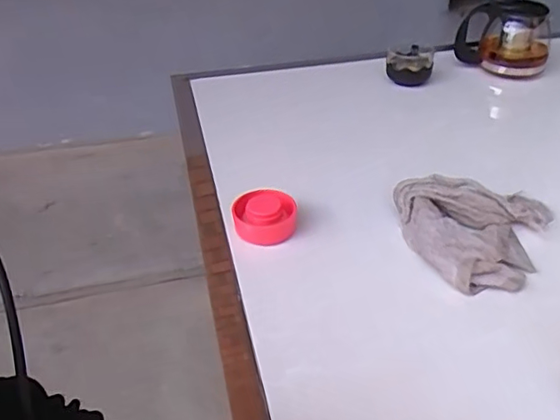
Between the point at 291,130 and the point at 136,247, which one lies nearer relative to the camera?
the point at 291,130

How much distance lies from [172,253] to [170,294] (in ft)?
0.344

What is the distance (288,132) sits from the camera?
1.113 meters

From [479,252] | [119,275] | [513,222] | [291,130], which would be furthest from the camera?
[119,275]

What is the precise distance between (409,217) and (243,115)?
21.95 inches

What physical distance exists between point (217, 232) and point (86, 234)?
2.236 feet

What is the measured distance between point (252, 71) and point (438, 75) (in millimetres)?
340

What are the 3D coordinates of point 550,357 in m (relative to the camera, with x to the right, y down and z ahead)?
(0.231, 0.126, 0.475)

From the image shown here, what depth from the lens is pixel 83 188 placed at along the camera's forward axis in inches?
66.41

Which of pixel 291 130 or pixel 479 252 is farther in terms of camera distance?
pixel 291 130

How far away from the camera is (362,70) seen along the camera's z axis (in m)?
1.028

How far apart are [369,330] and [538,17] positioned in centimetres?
68.1

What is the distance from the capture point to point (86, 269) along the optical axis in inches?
54.74

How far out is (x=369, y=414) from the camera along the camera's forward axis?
440mm

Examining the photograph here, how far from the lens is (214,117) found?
1.078 meters

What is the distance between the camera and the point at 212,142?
1.102 m

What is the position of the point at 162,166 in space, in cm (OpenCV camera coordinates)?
(-37.2, -13.9, 176.9)

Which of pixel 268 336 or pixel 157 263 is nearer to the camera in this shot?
pixel 268 336

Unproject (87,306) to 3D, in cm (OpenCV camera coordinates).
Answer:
(-46.3, 23.1, 133.4)

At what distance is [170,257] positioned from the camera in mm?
1408

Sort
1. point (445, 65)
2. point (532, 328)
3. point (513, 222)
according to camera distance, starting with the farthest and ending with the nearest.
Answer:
point (445, 65), point (513, 222), point (532, 328)

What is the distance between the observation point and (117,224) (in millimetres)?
1596

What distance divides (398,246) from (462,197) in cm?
8.9
